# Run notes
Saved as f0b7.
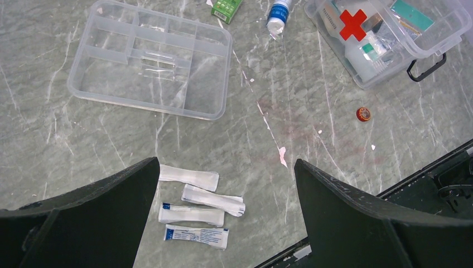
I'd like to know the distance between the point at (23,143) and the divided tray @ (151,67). approx. 7.4 inches
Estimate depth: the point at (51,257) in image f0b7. approx. 2.6 inches
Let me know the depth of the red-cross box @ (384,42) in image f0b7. approx. 14.7 inches
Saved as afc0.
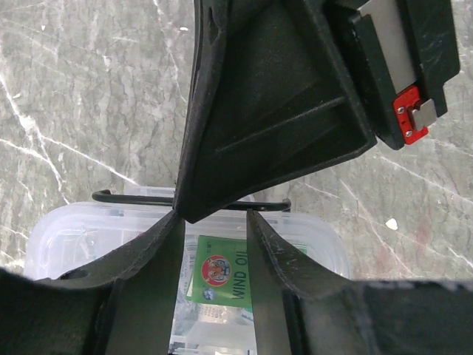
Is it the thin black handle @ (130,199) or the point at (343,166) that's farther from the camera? the point at (343,166)
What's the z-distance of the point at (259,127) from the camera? approx. 4.4 inches
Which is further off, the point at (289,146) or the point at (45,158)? the point at (45,158)
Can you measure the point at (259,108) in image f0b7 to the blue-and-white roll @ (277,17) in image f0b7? approx. 6.5 inches
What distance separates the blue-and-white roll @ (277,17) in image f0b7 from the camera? approx. 16.1 inches
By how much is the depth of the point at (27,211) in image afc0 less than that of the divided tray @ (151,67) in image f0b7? 2.1 inches
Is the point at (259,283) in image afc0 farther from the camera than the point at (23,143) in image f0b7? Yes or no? no
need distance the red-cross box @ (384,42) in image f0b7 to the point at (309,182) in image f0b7 approx. 14.3 inches
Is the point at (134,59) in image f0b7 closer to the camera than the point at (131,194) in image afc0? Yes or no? no
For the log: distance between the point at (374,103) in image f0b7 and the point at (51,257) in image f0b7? approx. 19.9 inches
